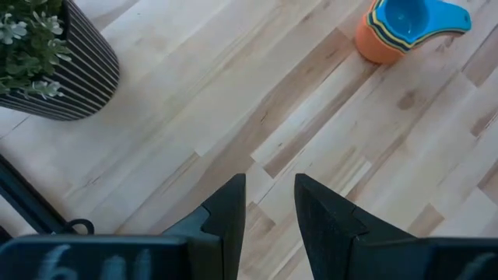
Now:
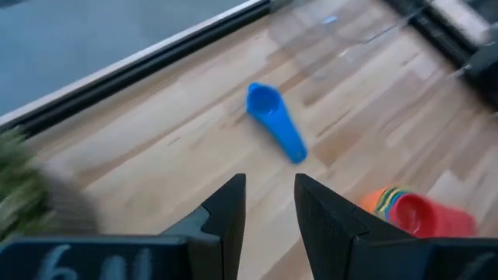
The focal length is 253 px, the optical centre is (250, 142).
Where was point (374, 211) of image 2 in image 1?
[368, 18]
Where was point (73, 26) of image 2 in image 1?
out of view
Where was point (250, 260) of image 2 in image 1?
[254, 82]
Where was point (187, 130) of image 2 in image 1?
out of view
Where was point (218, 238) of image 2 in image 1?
on the gripper
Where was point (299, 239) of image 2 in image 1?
[299, 63]
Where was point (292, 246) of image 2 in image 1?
[293, 68]
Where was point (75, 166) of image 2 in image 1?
[85, 15]
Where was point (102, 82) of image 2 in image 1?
out of view
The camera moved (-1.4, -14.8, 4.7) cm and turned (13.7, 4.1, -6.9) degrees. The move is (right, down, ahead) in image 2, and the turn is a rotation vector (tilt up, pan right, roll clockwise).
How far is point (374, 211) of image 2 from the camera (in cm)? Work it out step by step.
Same point in image 1: (368, 18)
Lens distortion: small
Corrected for the turn = (368, 18) rotated by (-13.7, -4.1, 6.9) degrees = (348, 101)
Shift in y = 101 − 211 = -110 px
Pixels from centre = 101 − 142 = -41 px
Depth = (focal length × move down − pixels from centre × move ahead) ÷ shift = (253 × (-14.8) − (-41) × 4.7) ÷ (-110) = (-3744.4 − (-192.7)) ÷ (-110) = -3551.7 ÷ (-110) = 32.3 cm
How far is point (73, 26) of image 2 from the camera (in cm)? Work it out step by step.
Same point in image 1: out of view, so can't triangulate
Estimated depth ≈ 133.6 cm
